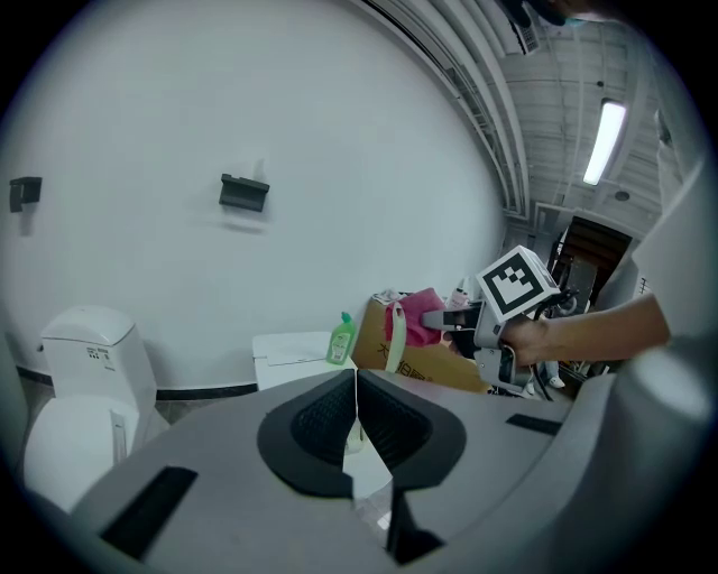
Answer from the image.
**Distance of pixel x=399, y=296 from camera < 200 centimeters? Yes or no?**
Yes

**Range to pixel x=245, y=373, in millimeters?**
725 millimeters

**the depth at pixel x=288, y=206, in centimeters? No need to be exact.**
61 centimeters

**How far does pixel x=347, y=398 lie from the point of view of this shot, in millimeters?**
92 millimeters

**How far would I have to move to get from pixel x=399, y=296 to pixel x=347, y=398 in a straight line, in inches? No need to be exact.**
41 inches

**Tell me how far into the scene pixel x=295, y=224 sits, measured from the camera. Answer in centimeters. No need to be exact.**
65 centimeters

